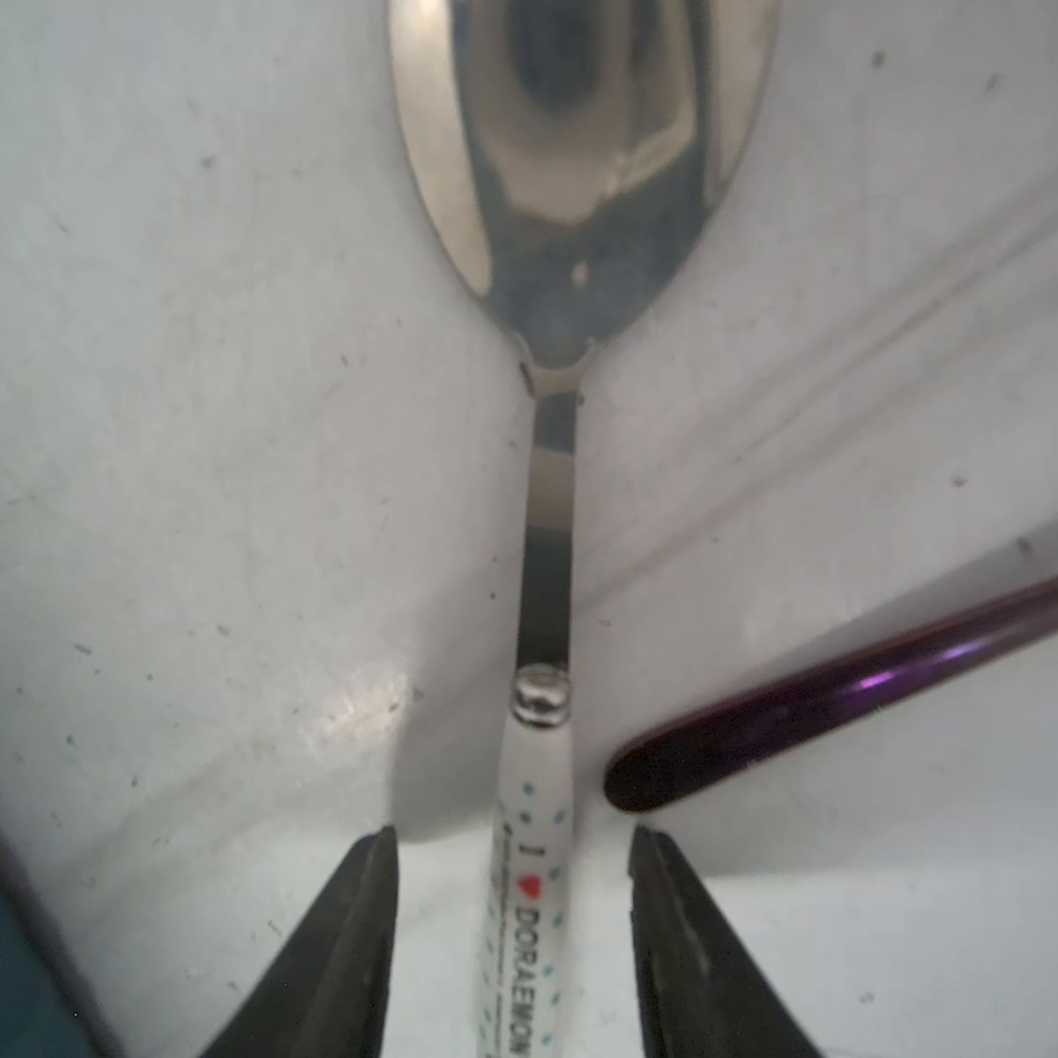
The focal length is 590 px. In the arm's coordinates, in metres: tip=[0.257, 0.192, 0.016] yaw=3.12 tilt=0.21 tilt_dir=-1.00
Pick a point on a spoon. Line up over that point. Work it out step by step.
Spoon: at (555, 222)
Spot straight below the gripper: (514, 867)
Offset right in the image ≈ 0.004 m
Offset up in the image ≈ 0.087 m
Image right, in the arm's axes = (cos(yaw), sin(yaw)) = (cos(3.12), sin(3.12)) = (-1.000, 0.022)
Image up, in the arm's axes = (-sin(yaw), cos(yaw)) = (-0.022, -1.000)
Move = offset right × image right + offset up × image up = 0.004 × (-1.000, 0.022) + 0.087 × (-0.022, -1.000) = (-0.006, -0.087) m
Goal = tip + move = (0.257, 0.192) + (-0.006, -0.087) = (0.251, 0.105) m
Distance to move = √((-0.006)² + (-0.087)²) = 0.087 m
Lined up before the move (within 0.02 m)? 0.087 ≥ 0.02, so no
